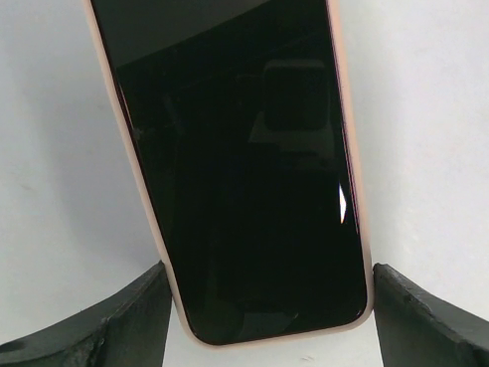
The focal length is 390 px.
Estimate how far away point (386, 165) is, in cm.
14.2
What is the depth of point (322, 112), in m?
0.117
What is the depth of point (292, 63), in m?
0.113
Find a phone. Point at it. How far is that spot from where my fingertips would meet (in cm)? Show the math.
Where the fingertips would meet: at (274, 272), depth ≈ 14.9 cm
Phone: at (227, 74), depth ≈ 11.3 cm
Forward = object depth − fingertip depth = 11.3 − 14.9 = -3.6 cm
Right of the fingertips ≈ -1.4 cm
Down from the fingertips ≈ -6.2 cm
Total distance = √(forward² + right² + down²) = √((-3.6)² + (-1.4)² + (-6.2)²) = 7.3 cm
